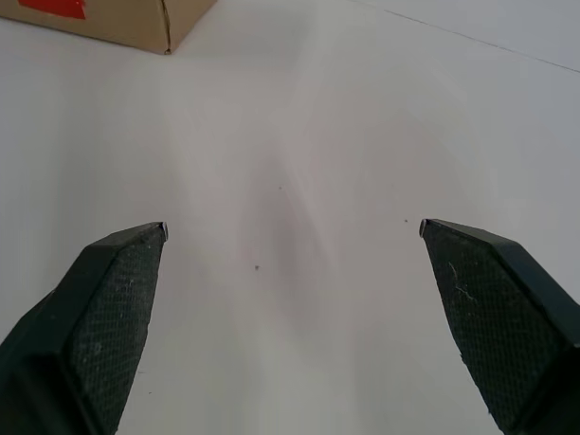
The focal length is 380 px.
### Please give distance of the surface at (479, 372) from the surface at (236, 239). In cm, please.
11.2 centimetres

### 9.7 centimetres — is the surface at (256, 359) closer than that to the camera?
no

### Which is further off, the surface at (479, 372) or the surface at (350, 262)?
the surface at (350, 262)

